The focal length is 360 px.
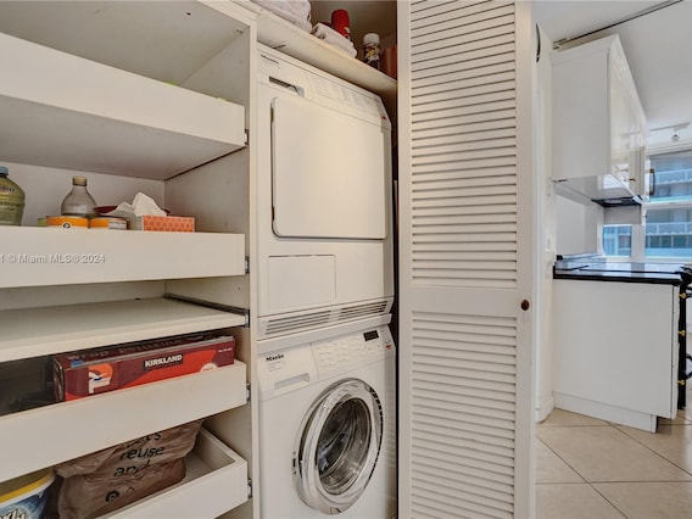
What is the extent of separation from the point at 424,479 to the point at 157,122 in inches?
58.5

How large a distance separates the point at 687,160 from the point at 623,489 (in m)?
4.97

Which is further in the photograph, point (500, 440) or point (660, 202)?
point (660, 202)

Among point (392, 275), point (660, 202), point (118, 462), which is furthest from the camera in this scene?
point (660, 202)

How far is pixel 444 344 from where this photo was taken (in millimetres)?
1374

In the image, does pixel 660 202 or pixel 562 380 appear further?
pixel 660 202

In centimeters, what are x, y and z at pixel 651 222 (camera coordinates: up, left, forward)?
(51, -417, 505)

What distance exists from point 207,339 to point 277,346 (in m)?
0.23

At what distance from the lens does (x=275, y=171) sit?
3.66 feet

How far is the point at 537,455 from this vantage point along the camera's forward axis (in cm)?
207

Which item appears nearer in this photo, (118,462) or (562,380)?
(118,462)

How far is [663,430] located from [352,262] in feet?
7.87

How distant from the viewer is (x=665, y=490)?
175 centimetres

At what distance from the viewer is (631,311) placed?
232 centimetres

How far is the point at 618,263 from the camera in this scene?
3.42m

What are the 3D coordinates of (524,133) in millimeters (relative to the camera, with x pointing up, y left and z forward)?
(423, -597, 1229)

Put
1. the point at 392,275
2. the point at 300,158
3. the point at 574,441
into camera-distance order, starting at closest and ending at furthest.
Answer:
the point at 300,158 < the point at 392,275 < the point at 574,441

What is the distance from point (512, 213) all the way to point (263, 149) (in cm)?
85

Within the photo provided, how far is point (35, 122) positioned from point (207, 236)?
0.43 m

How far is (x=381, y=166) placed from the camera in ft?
4.94

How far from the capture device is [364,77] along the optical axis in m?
1.46

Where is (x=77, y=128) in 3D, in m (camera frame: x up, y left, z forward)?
(0.30, 0.62, 0.83)

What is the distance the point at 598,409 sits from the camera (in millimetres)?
2468
